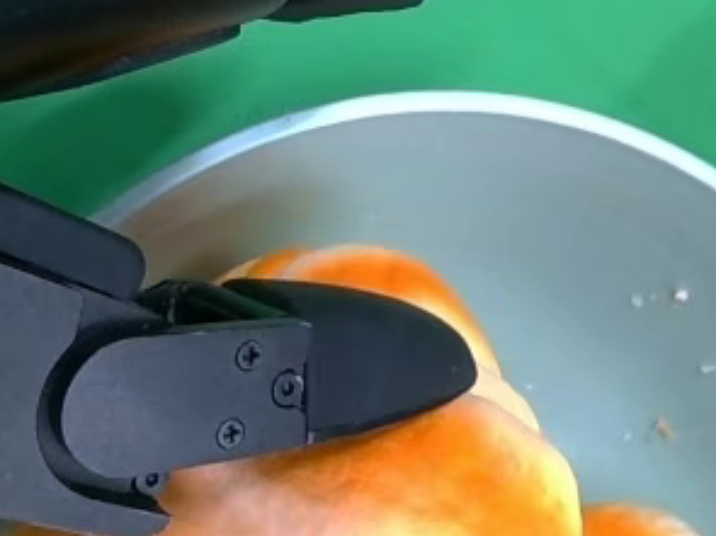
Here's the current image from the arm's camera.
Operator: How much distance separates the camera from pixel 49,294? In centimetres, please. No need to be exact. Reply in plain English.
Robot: Along the camera's viewing axis, pixel 49,294 is 10 cm out.
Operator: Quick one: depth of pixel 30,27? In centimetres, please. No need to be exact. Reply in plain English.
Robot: In camera coordinates, pixel 30,27 has a depth of 7 cm.
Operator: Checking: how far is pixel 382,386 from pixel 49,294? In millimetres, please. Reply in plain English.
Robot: The Euclidean distance from pixel 382,386 to pixel 49,294 measures 51 mm.
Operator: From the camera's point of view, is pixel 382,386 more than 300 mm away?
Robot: No.
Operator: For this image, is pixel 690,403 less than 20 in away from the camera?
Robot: Yes.
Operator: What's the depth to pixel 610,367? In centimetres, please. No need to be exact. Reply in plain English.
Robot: Pixel 610,367 has a depth from the camera of 25 cm.
